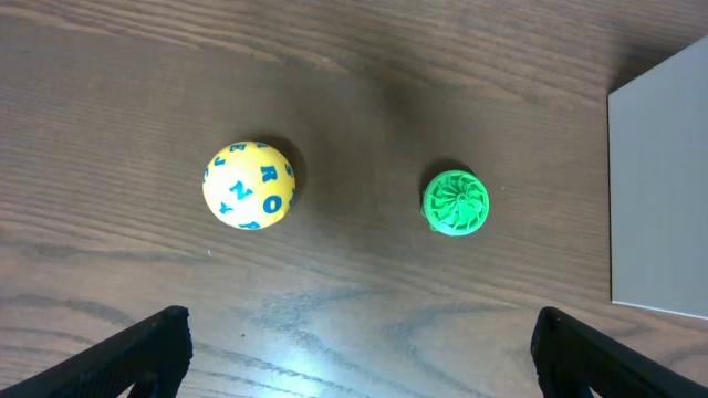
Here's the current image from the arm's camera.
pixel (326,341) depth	28.7 centimetres
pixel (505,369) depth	28.8 centimetres
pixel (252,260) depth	29.4 centimetres
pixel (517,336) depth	29.2 centimetres
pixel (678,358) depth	29.4 centimetres
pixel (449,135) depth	31.6 centimetres
